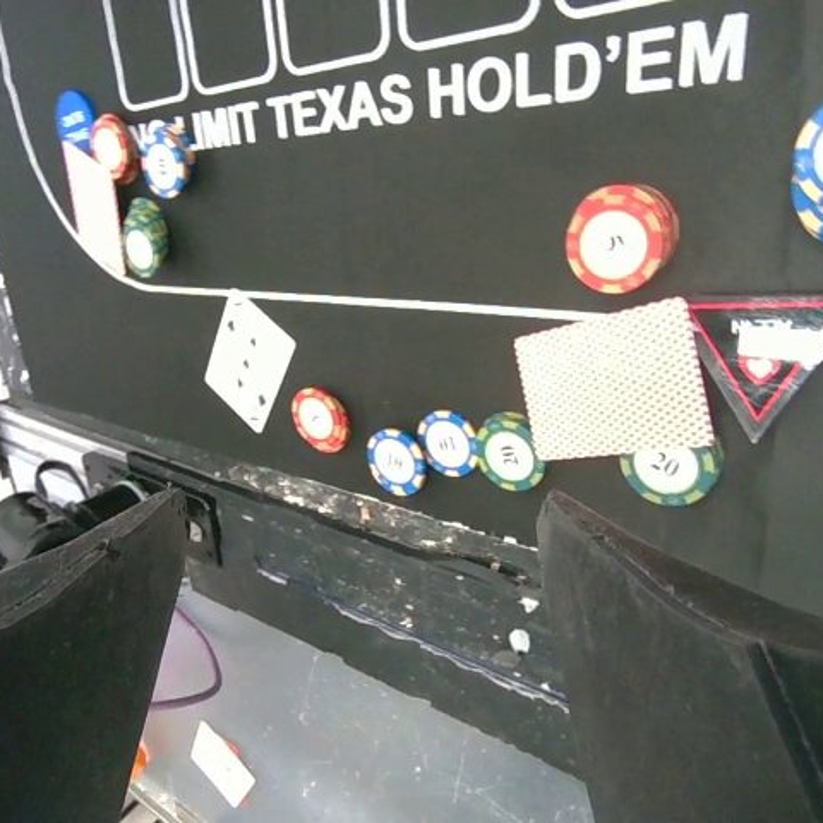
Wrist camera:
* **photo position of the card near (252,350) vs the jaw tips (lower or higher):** higher
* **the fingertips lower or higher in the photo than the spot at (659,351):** lower
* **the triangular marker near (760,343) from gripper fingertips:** 0.204 metres
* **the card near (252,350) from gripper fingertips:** 0.335 metres
